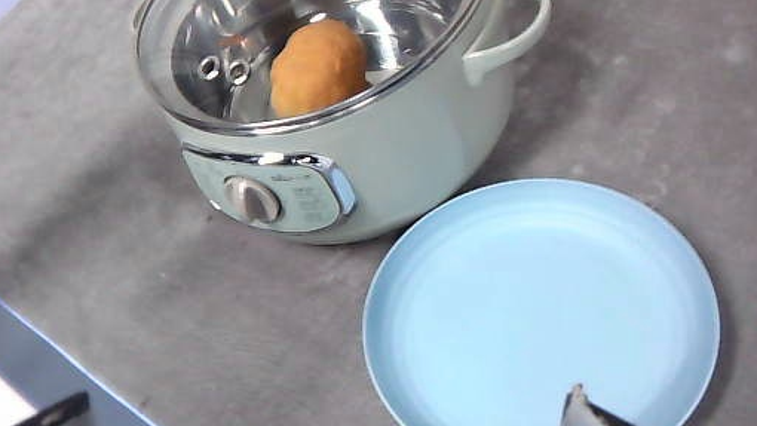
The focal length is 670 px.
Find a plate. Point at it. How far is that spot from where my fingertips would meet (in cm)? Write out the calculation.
Where the fingertips would meet: pixel (330, 410), depth ≈ 13.4 cm
Plate: pixel (529, 290), depth ≈ 42.4 cm
Ahead = object depth − fingertip depth = 42.4 − 13.4 = 29.0 cm
Right of the fingertips ≈ 12.6 cm
Down from the fingertips ≈ -2.0 cm
Distance = √(ahead² + right² + down²) = √(29.0² + 12.6² + (-2.0)²) = 31.7 cm
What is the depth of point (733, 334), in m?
0.38
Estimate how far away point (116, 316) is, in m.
0.52
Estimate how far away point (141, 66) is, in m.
0.44
